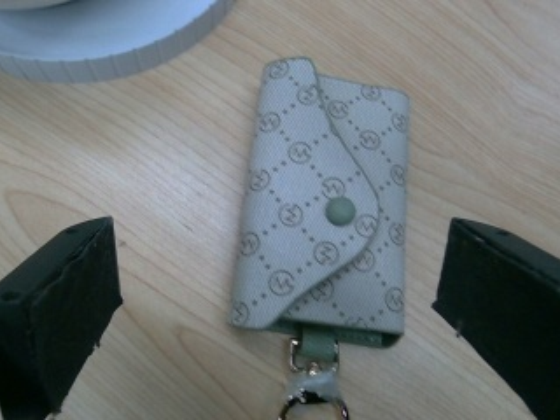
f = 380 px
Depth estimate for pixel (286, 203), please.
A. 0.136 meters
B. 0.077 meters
A. 0.136 meters
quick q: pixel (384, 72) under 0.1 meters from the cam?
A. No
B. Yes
A. No
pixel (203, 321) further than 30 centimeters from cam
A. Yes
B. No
B. No
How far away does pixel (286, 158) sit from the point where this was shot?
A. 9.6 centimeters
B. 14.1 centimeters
B. 14.1 centimeters
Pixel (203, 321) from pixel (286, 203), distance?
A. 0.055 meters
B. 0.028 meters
A. 0.055 meters
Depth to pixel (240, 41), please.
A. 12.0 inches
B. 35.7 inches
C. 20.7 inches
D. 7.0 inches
D. 7.0 inches
